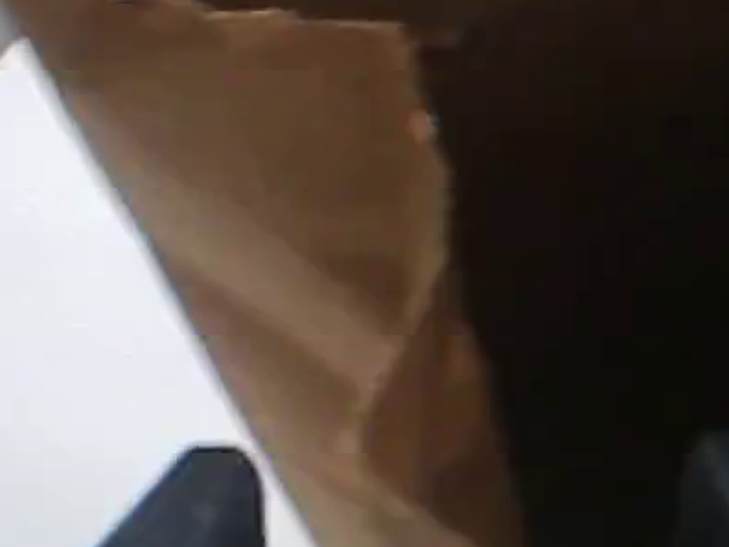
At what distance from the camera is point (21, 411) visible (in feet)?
1.792

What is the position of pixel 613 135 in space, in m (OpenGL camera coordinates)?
(0.052, 0.029, -0.341)

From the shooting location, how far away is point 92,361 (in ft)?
1.813

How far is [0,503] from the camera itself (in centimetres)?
52.5

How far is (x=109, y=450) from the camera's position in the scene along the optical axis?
0.526 m

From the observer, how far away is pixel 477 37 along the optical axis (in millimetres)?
311

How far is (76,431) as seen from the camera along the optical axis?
53.5 cm

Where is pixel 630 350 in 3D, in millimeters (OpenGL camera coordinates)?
(63, -18, -394)

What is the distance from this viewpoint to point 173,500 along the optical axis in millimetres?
105

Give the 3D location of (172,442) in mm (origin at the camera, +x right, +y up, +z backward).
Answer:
(-59, -52, -522)

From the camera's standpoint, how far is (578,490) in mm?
424

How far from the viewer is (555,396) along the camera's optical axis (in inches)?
15.61

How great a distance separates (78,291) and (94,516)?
9.3 centimetres
